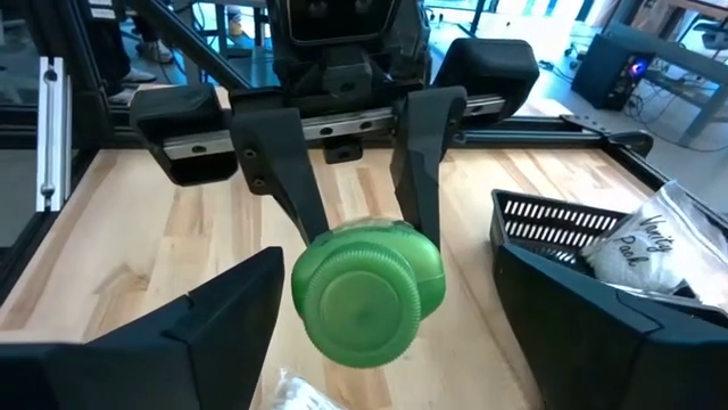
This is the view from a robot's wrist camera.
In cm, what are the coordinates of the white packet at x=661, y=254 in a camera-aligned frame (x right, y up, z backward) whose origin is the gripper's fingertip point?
[24.1, -2.5, -19.9]
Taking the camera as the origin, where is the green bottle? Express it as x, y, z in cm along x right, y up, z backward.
[0.1, -1.5, -6.9]
